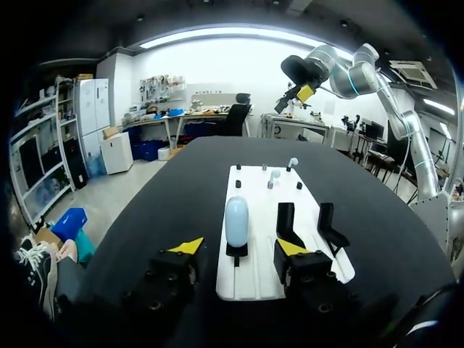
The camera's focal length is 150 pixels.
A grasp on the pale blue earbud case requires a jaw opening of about 2.2 cm.
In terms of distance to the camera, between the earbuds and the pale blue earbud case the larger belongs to the earbuds.
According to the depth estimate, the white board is 12.4 cm from the camera.
